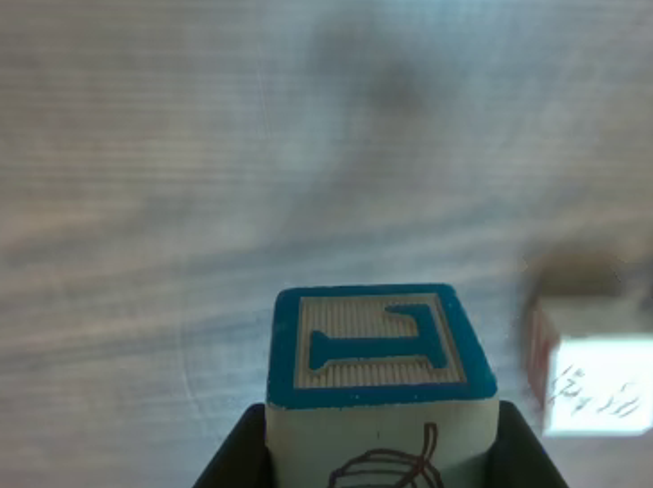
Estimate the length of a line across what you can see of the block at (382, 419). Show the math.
Real span ~ 3.0 cm
Opposite edges: (267, 419), (496, 419)
Apparent span = 496 - 267 = 229 px
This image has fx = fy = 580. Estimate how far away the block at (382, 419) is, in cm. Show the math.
Distance = focal length * real span / apparent span = 580 * 3.0 / 229 = 7.6 cm
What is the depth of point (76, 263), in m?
0.184
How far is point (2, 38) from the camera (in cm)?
16.6
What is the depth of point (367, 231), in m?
0.180
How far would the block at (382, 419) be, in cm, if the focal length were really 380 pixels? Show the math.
Distance = focal length * real span / apparent span = 380 * 3.0 / 229 = 5.0 cm
